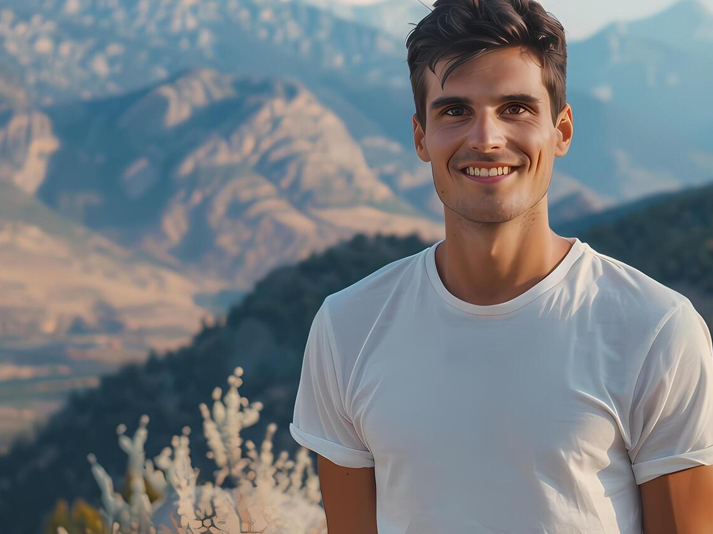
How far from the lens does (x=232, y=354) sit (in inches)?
1241

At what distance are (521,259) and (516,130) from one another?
0.93ft

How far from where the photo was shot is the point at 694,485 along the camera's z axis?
200 centimetres

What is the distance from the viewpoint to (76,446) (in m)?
38.8

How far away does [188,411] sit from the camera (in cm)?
3174

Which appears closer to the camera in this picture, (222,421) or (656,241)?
(222,421)

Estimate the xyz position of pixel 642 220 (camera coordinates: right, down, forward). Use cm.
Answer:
(962, -156, 3301)

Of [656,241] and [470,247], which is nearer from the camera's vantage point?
[470,247]

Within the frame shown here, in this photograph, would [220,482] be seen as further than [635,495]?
Yes

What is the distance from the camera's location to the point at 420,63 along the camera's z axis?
87.8 inches

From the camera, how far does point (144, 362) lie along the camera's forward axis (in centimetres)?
3865

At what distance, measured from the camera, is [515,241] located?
217 centimetres

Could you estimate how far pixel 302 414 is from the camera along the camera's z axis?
7.79 feet

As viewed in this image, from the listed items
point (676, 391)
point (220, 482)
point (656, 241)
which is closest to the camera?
point (676, 391)

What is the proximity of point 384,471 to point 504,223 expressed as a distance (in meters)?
0.61

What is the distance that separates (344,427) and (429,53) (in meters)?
0.87

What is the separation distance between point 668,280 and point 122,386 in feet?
64.7

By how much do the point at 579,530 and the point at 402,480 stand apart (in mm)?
382

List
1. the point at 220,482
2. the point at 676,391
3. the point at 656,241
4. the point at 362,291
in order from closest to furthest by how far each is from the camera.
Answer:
the point at 676,391
the point at 362,291
the point at 220,482
the point at 656,241

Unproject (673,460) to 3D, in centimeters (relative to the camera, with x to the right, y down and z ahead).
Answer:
(63, 39, 196)

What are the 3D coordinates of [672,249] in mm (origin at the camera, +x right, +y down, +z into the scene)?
(9066, -498, 28189)

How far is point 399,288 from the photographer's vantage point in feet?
7.53

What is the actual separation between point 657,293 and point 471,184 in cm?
45
